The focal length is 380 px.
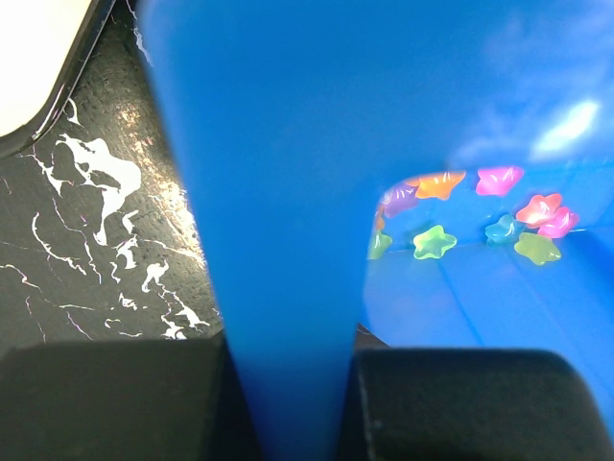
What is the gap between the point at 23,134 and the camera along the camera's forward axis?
15.3cm

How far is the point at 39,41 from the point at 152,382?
16.5cm

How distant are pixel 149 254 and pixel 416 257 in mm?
152

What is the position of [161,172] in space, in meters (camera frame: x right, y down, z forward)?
(-0.076, -0.032, 0.193)

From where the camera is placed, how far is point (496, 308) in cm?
18.7

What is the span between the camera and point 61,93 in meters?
0.151

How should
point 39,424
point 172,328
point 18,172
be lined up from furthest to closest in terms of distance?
point 172,328
point 18,172
point 39,424

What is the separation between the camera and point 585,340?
0.174 m

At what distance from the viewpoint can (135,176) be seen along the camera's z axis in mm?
190

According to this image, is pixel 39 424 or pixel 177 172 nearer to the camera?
pixel 39 424

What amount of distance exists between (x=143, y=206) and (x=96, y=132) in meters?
0.042

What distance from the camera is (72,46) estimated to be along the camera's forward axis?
14.5 centimetres

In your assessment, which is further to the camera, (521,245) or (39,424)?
(521,245)

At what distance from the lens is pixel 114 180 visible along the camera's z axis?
0.615 feet

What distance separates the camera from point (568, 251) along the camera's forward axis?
0.212 m

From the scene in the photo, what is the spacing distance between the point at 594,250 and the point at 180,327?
250 millimetres

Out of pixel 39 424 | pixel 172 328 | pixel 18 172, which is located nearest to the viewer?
pixel 39 424

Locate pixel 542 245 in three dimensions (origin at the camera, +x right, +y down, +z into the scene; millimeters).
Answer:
(136, 7, 215)

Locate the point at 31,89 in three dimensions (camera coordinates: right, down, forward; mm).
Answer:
(-111, -57, 148)

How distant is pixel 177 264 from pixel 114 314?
0.160 ft

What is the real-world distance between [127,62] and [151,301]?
13.1cm

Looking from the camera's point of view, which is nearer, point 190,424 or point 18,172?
point 190,424

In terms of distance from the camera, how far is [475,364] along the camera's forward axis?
0.034 metres
